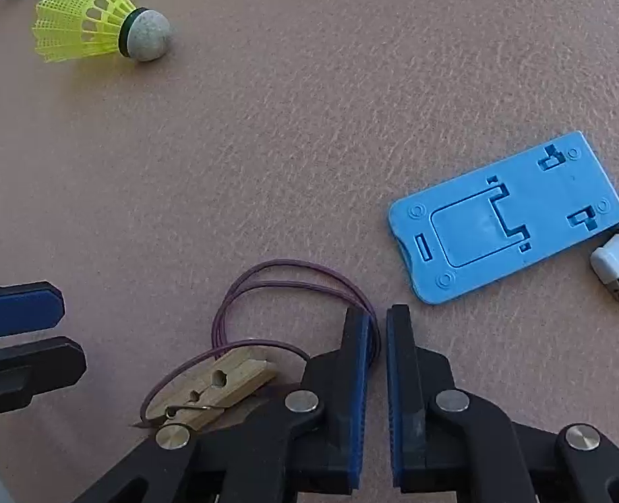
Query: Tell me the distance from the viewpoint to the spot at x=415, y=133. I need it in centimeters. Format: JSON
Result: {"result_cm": 14.4}
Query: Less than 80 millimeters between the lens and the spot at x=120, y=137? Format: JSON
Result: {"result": false}
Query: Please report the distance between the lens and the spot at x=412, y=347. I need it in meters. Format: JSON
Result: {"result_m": 0.099}
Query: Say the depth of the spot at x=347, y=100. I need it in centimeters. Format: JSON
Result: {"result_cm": 15.5}
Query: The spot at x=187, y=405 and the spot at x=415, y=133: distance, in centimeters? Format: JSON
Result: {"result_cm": 12.5}
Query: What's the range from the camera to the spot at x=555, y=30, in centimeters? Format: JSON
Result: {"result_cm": 14.1}
